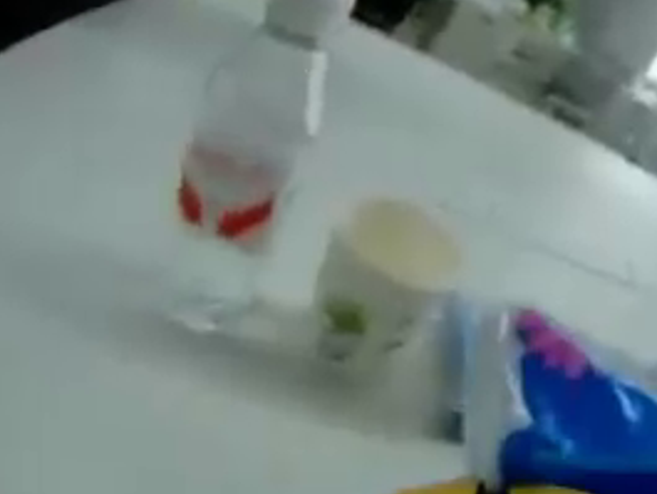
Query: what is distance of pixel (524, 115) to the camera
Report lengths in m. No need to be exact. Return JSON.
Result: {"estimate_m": 0.93}
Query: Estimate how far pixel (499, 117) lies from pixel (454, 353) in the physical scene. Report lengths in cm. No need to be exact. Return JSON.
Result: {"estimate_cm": 62}
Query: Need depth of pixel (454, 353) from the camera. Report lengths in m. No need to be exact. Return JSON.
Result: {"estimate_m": 0.32}
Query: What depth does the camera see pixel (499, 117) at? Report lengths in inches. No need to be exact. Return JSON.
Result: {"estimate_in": 33}
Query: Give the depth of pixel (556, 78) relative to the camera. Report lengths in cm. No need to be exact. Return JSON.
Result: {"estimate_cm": 281}
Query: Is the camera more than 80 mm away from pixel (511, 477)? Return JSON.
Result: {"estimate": true}
